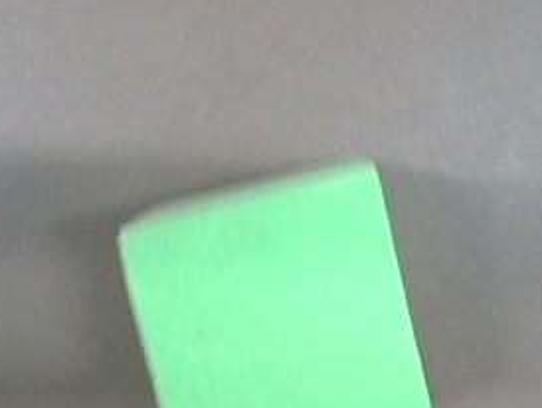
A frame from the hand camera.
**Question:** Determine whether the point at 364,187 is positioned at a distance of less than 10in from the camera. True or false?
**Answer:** True.

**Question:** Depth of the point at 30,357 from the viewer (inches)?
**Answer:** 9in.

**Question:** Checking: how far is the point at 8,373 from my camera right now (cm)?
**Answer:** 24cm.

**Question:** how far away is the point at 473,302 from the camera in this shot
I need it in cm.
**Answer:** 23cm.

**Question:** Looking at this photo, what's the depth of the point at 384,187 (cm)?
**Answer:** 23cm.

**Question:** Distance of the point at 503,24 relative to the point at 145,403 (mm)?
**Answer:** 157mm.

